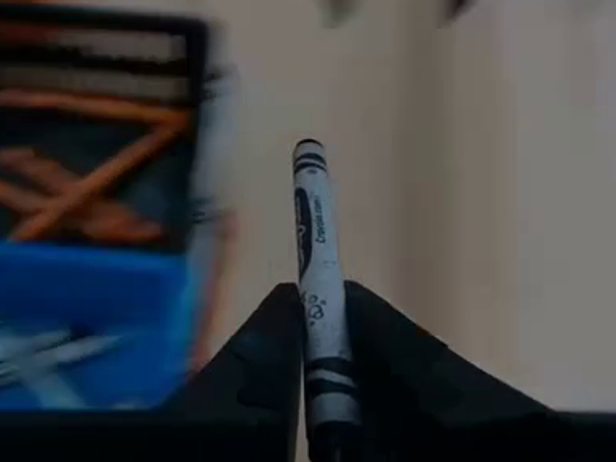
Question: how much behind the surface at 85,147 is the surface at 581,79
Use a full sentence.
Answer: Relative to the surface at 85,147, the surface at 581,79 is further back by 61 mm.

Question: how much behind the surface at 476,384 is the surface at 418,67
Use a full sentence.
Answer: Relative to the surface at 476,384, the surface at 418,67 is further back by 224 mm.

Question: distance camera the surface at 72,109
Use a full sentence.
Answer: The surface at 72,109 appears at a camera distance of 242 mm.

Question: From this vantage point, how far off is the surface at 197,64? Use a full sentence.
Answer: The scene depth at the surface at 197,64 is 231 mm.

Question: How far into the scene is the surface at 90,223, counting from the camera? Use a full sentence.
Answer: The surface at 90,223 lies at roughly 220 mm from the camera.

